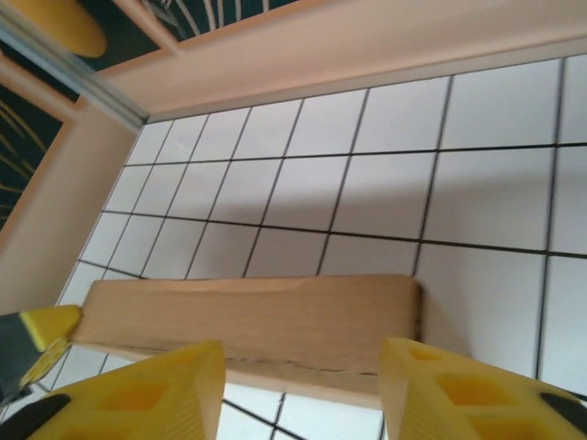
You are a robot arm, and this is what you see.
Answer this for the image: the spot at (16,103) closer to the camera than the spot at (270,336)? Answer yes or no. -> No.
How far apart, point to point, are the spot at (344,61) and the paper box at (257,315)? Roughly is fine. -> 39 centimeters.
Please report the distance between the lens and the spot at (344,61). Roughly is fine. -> 48 centimeters.
how far is the spot at (337,80) from the spot at (16,103) in real life
Roughly is fine. -> 56 centimeters.
Can you tell me which is farther away, the paper box at (257,315) or the spot at (24,335)? -> The spot at (24,335).
For this image, determine the depth of the spot at (358,99). Roughly is fine. -> 46 centimeters.
Need the camera-distance difference: the spot at (104,81) minus the spot at (337,80). Roughly is fine. -> 21 centimeters.
